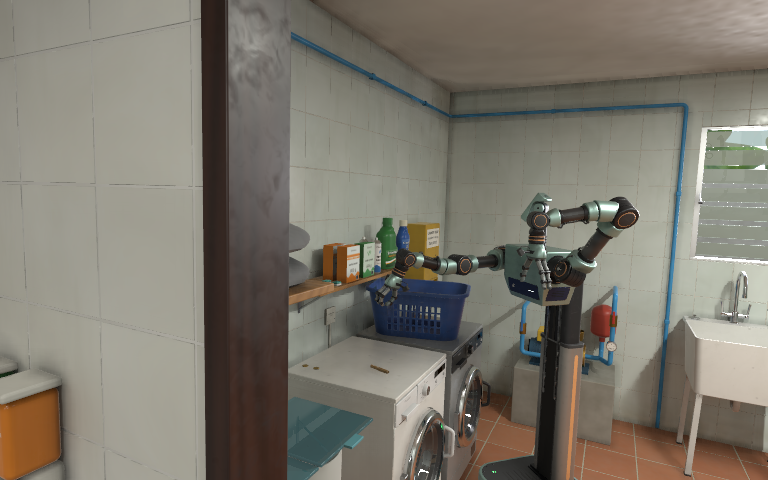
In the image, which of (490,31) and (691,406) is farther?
(691,406)

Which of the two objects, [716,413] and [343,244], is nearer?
[343,244]

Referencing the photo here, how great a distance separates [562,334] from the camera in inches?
84.58

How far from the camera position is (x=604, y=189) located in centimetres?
336.8

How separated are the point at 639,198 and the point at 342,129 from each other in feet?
7.349

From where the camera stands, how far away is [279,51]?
1.950 feet

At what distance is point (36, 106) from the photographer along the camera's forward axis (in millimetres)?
707

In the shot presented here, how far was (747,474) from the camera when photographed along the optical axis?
280.0 centimetres

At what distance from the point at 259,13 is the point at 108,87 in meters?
0.245

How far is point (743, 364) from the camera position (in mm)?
2575

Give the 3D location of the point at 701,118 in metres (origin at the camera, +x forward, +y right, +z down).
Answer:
(3.073, 2.129, -0.815)

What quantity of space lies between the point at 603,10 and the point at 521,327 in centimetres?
205.1

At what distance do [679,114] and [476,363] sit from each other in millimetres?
2193

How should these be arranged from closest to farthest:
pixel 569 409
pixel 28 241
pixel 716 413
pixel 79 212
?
pixel 79 212
pixel 28 241
pixel 569 409
pixel 716 413

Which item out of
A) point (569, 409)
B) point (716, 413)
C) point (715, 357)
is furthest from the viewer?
point (716, 413)

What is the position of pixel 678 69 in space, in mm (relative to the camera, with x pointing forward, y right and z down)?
(2978, 1914, -1108)

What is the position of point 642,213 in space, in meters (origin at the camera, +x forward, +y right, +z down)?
(3.270, 1.845, -0.189)

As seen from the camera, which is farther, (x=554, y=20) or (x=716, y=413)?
(x=716, y=413)

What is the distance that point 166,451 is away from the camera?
629 millimetres

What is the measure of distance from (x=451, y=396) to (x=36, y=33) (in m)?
2.203

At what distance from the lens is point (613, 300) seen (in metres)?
3.087

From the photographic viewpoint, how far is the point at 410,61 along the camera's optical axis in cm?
297.2

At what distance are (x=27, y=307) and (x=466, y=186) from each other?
3.371m
